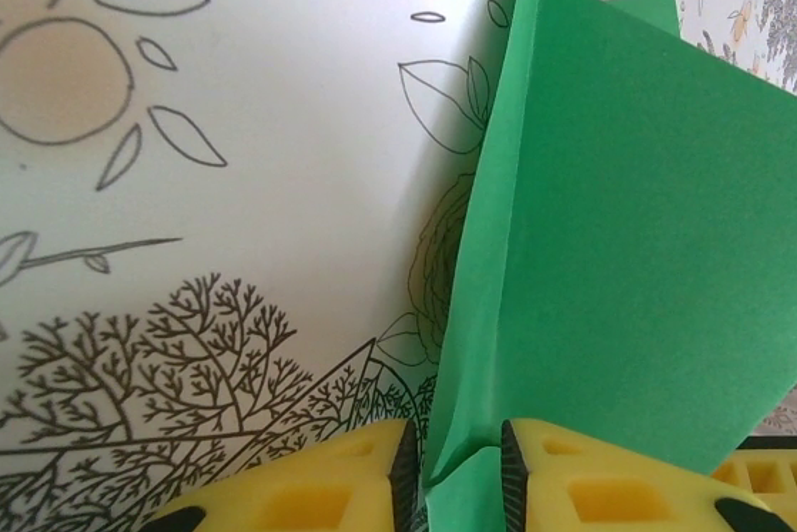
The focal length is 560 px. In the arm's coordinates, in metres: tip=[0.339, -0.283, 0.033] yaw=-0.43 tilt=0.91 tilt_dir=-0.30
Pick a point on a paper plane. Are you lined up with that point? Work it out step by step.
Paper plane: pixel (630, 224)
Going straight down, the gripper lands at: (386, 403)
Gap right in the image ~ 0.041 m
Gap up in the image ~ 0.030 m
Image right, in the arm's axes = (cos(yaw), sin(yaw)) = (cos(-0.43), sin(-0.43)) = (0.909, -0.417)
Image up, in the arm's axes = (-sin(yaw), cos(yaw)) = (0.417, 0.909)
Move = gap right * image right + gap up * image up = 0.041 * (0.909, -0.417) + 0.030 * (0.417, 0.909) = (0.050, 0.010) m
Goal = tip + move = (0.339, -0.283) + (0.050, 0.010) = (0.389, -0.273) m
Length of the move = sqrt(0.050**2 + 0.010**2) = 0.051 m
Lined up (within 0.02 m)? 0.051 >= 0.02, so no
